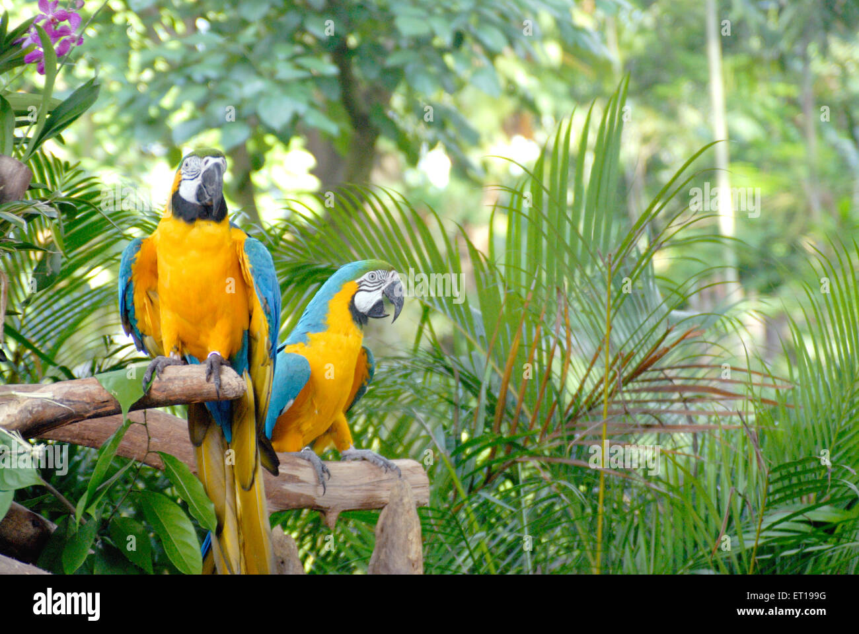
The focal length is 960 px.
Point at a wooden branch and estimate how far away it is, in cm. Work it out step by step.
Position in the image: (280, 489)
Endpoints: (43, 434), (428, 502)
Size in pixels = √((428 − 43)² + (502 − 434)²) = 391 px
Physical size ≈ 71.3 cm
Distance from the camera = focal length × physical size / size in pixels = 960 × 71.3 / 391 = 175.1 cm
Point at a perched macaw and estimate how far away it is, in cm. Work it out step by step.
Position in the image: (212, 328)
Endpoints: (181, 163), (250, 572)
Size in pixels = √((250 − 181)² + (572 − 163)²) = 415 px
Physical size ≈ 68.4 cm
Distance from the camera = focal length × physical size / size in pixels = 960 × 68.4 / 415 = 158.2 cm
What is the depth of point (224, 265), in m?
1.585
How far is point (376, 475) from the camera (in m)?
1.772
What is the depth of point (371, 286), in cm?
171.9
